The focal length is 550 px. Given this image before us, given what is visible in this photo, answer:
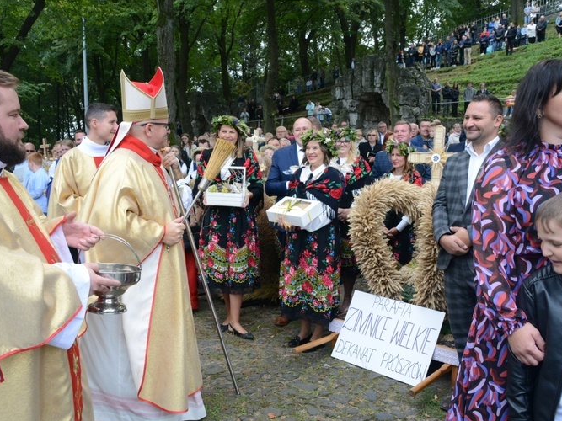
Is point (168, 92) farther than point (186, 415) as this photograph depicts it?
Yes

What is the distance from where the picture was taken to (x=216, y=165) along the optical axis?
479cm

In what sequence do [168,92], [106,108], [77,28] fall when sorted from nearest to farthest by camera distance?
[106,108], [168,92], [77,28]

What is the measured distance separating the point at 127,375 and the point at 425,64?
98.1 feet

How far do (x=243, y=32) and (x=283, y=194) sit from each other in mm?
24944

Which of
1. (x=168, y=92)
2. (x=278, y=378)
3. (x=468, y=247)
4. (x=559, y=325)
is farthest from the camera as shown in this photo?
(x=168, y=92)

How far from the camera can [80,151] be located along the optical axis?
5.67 meters

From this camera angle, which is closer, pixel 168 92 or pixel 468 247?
pixel 468 247

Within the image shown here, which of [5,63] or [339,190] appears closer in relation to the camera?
[339,190]

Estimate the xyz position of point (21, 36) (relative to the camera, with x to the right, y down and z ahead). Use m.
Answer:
(-7.63, -5.11, 16.24)

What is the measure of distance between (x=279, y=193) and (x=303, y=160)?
478mm

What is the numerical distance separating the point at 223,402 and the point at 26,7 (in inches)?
668

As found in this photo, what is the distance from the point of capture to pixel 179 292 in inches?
150

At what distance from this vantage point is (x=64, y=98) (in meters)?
37.5

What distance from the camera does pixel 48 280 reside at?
2.27 metres

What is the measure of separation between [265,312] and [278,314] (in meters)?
0.18

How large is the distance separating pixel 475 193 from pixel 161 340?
2.26 metres

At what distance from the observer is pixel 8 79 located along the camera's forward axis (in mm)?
2424

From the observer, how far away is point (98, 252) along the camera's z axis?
3822mm

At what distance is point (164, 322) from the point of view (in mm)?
3744

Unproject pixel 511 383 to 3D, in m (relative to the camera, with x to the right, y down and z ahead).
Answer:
(1.00, 0.75, 2.40)

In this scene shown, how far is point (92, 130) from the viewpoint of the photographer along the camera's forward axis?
572cm

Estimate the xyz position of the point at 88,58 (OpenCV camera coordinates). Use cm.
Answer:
(-1049, -830, 3020)
